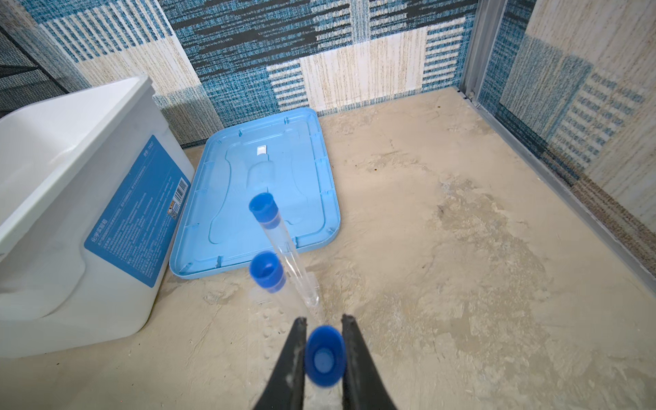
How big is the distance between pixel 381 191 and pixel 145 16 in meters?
0.494

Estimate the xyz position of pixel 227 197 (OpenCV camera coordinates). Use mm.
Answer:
(-165, -6, 392)

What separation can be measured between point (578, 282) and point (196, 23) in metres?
0.640

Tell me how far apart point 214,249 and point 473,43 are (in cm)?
58.8

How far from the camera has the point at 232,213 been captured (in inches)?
14.48

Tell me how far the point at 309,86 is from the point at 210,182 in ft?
0.914

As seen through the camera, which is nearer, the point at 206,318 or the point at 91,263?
the point at 91,263

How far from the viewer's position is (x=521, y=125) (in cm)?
40.8

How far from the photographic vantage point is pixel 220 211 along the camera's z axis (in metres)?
0.377

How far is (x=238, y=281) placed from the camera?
301 mm

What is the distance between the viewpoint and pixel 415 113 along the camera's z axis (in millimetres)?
451

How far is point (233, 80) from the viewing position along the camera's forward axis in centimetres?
48.4

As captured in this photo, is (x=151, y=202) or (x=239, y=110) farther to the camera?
(x=239, y=110)

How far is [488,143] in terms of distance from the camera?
1.207ft

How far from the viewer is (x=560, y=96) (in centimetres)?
33.3

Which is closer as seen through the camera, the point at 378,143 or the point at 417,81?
the point at 378,143

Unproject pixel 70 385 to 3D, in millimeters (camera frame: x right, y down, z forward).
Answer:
(-286, 193, 260)

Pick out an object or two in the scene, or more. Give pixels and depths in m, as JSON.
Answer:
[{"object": "smooth white bin", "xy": [71, 213], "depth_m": 0.215}]
